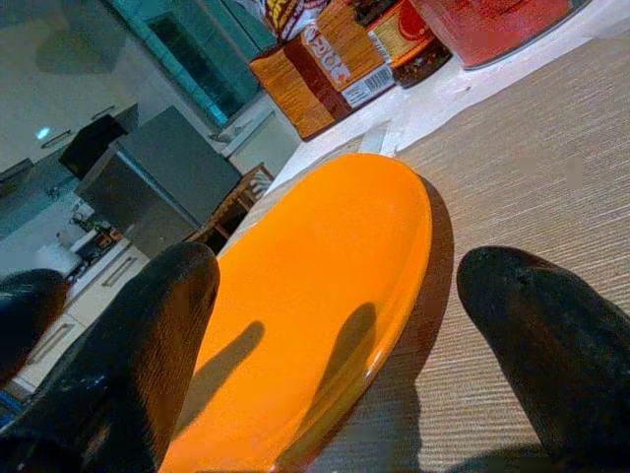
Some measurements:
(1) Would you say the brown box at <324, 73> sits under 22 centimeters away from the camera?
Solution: No.
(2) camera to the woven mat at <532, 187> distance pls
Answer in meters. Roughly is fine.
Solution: 0.15 meters.
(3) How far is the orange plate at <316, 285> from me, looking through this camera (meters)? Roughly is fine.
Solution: 0.20 meters.
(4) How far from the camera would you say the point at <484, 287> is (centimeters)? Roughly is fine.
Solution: 9 centimeters.
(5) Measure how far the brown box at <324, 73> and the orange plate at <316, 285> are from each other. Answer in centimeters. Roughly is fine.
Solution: 33 centimeters.
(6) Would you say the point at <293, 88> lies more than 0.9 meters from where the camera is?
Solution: No.
